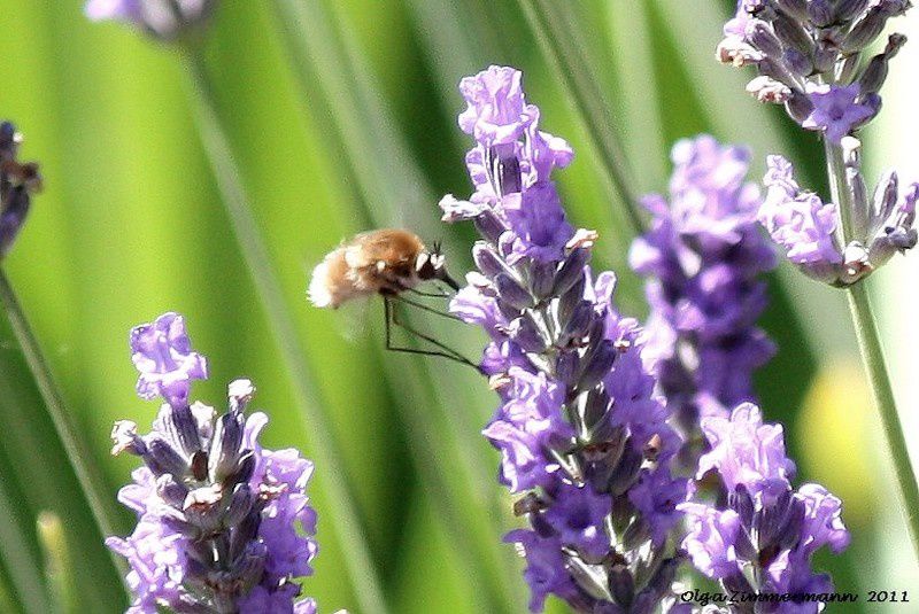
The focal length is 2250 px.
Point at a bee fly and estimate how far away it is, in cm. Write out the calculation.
Location: (385, 279)
Endpoints: (327, 254), (477, 366)
Size in pixels = √((477 − 327)² + (366 − 254)²) = 187 px
Real size ≈ 1.8 cm
Distance from the camera = focal length × real size / size in pixels = 2250 × 1.8 / 187 = 21.7 cm
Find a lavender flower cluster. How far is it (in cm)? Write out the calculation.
Location: (705, 286)
Endpoints: (694, 469), (708, 137)
Size in pixels = √((708 − 694)² + (469 − 137)²) = 332 px
Real size ≈ 3.0 cm
Distance from the camera = focal length × real size / size in pixels = 2250 × 3.0 / 332 = 20.3 cm
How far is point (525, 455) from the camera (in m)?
0.161
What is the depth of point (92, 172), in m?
0.267
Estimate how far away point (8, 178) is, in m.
0.196
